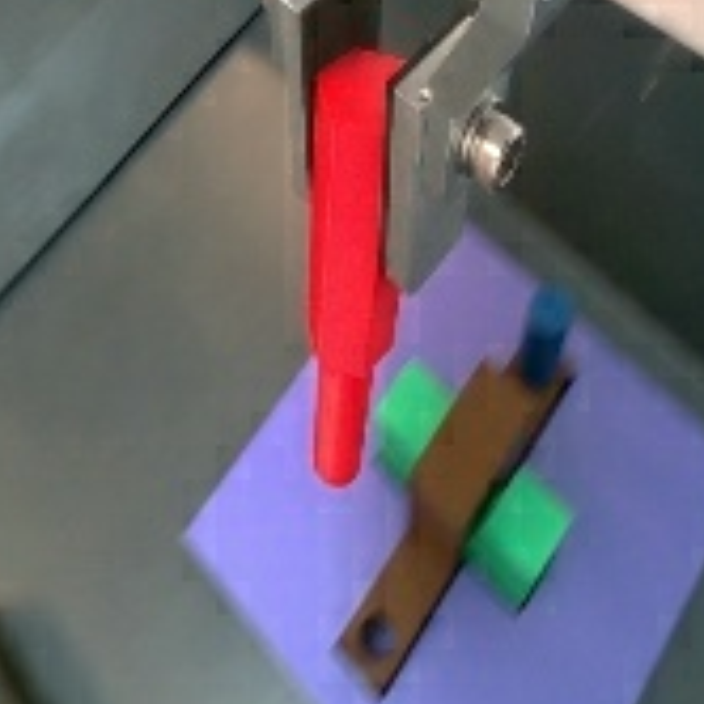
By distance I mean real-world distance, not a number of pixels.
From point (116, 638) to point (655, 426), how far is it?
13.67 inches

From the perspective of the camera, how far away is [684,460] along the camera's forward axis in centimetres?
37.8

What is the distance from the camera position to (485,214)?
20.15 inches

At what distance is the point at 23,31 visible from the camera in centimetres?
50.0

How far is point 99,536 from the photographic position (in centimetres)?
44.7

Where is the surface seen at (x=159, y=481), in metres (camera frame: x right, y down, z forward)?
(-0.134, 0.067, 0.456)

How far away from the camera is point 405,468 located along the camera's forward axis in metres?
0.364

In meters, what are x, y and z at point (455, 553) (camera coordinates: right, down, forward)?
(0.053, 0.077, 0.340)

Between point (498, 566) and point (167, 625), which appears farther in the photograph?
point (167, 625)

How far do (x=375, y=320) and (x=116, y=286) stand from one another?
39.8cm

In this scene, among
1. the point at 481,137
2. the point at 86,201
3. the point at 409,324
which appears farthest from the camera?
the point at 86,201

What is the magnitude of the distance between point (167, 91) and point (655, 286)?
15.69 inches

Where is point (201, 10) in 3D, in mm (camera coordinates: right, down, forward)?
(-129, -220, 561)

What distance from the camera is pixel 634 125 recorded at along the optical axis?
0.408 meters

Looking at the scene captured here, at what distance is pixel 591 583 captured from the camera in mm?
362

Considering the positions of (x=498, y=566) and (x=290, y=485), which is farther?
(x=290, y=485)

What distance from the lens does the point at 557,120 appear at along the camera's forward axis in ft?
1.471

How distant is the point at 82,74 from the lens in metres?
0.522

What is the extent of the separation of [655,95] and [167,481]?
0.361 metres

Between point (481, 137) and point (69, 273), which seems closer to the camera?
point (481, 137)

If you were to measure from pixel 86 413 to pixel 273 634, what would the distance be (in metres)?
0.204

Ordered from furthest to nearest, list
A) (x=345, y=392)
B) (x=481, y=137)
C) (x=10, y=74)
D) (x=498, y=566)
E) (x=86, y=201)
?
(x=86, y=201) → (x=10, y=74) → (x=498, y=566) → (x=345, y=392) → (x=481, y=137)

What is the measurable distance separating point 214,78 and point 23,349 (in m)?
0.231
